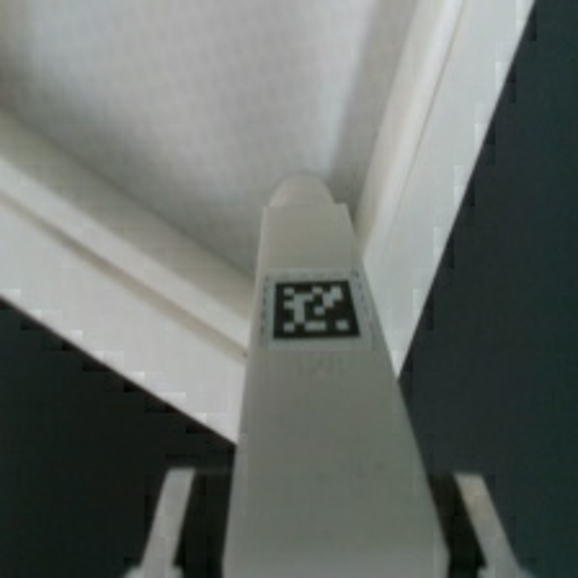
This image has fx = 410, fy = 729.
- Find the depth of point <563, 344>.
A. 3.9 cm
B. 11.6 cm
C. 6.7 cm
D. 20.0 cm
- D
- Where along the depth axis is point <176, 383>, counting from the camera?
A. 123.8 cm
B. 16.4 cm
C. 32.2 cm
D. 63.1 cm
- B
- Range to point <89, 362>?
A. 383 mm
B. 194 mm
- B
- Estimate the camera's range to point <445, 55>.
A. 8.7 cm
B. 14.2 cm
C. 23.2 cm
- B
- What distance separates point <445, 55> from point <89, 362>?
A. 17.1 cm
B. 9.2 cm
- A
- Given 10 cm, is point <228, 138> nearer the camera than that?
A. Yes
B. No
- B
